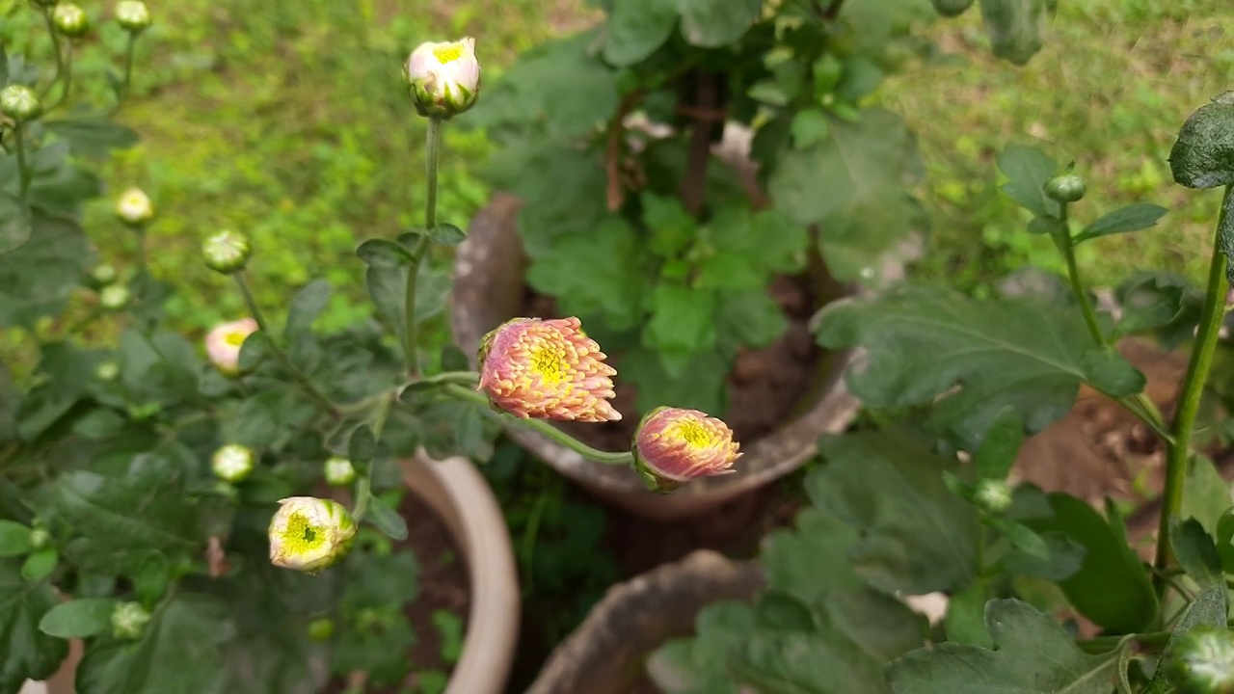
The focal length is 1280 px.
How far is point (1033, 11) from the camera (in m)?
0.366
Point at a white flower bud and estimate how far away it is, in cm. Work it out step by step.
Pixel: (309, 534)
Edges: (270, 543), (355, 523)
Size in pixels = √((355 − 270)² + (543 − 523)²) = 87 px
Real size ≈ 2.1 cm
Depth = focal length × real size ÷ size in pixels = 1280 × 2.1 ÷ 87 = 30.9 cm
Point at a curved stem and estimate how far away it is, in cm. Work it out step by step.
Pixel: (423, 240)
Edges: (409, 373), (436, 117)
Size in pixels = √((436 − 409)² + (373 − 117)²) = 257 px
Real size ≈ 6.3 cm
Depth = focal length × real size ÷ size in pixels = 1280 × 6.3 ÷ 257 = 31.4 cm
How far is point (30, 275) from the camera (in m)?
0.396
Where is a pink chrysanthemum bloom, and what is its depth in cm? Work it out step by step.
Pixel: (547, 370)
Edges: (480, 348), (613, 394)
Size in pixels = √((613 − 480)² + (394 − 348)²) = 141 px
Real size ≈ 3.3 cm
Depth = focal length × real size ÷ size in pixels = 1280 × 3.3 ÷ 141 = 30.0 cm
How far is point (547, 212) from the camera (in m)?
0.527
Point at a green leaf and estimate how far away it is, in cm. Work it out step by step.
Pixel: (961, 357)
Edges: (818, 334), (1107, 367)
Size in pixels = √((1107 − 818)² + (367 − 334)²) = 291 px
Real size ≈ 8.5 cm
Depth = focal length × real size ÷ size in pixels = 1280 × 8.5 ÷ 291 = 37.4 cm
